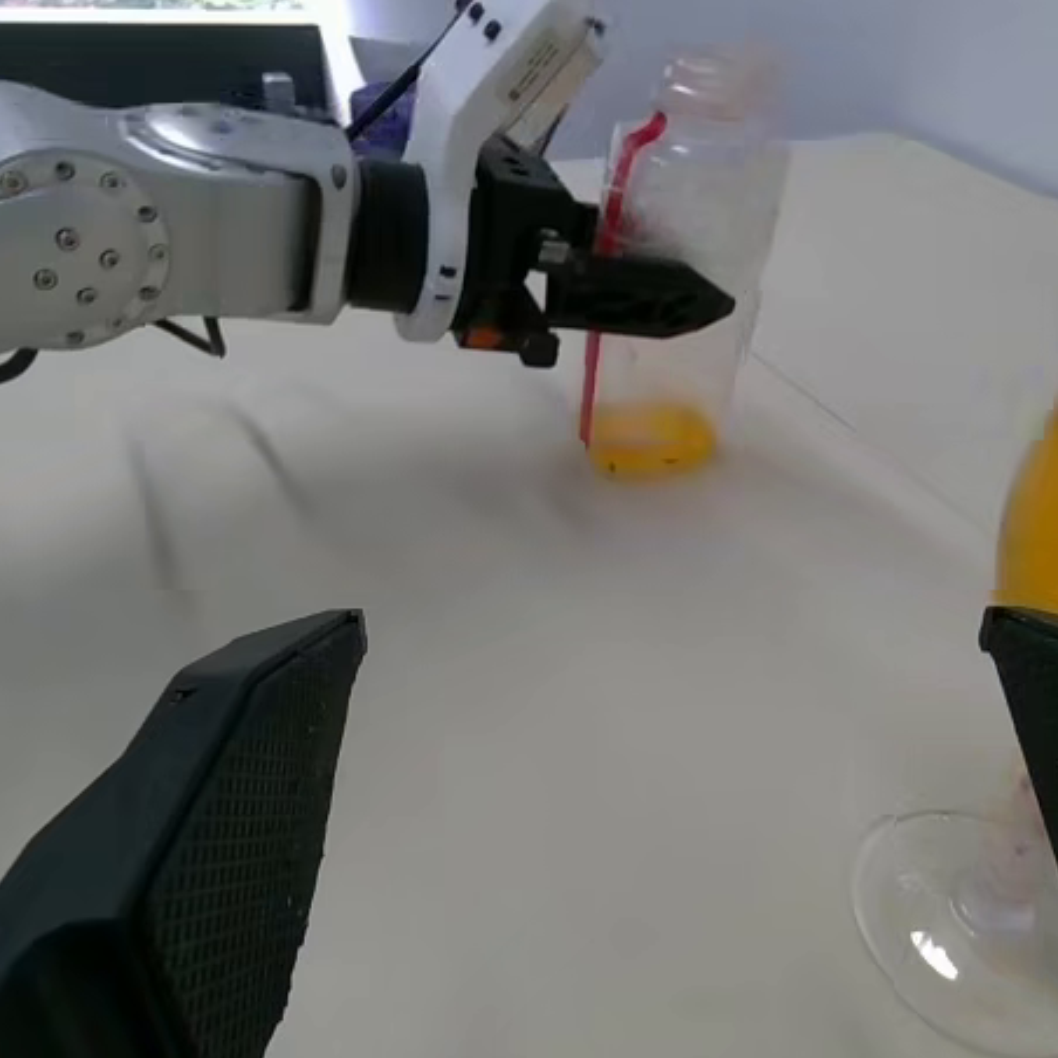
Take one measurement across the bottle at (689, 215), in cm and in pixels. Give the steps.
Real span ≈ 16.2 cm
Edge pixels: (655, 476), (712, 49)
Span in pixels = √((712 - 655)² + (476 - 49)²) = 431 px
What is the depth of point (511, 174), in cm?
28.7
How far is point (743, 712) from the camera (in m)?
0.293
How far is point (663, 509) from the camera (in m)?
0.373
